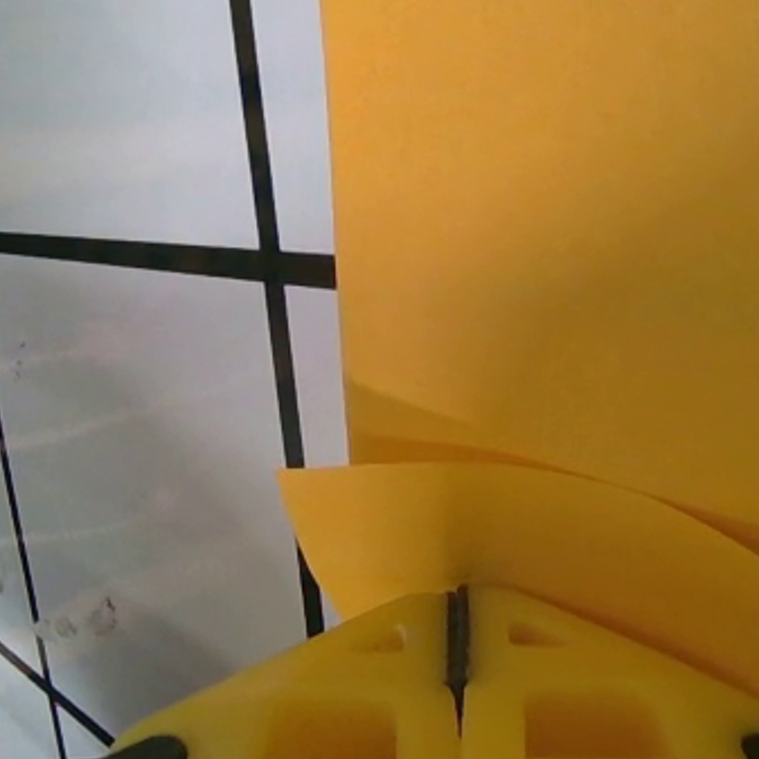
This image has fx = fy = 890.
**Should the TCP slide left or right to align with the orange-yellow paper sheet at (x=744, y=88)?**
right

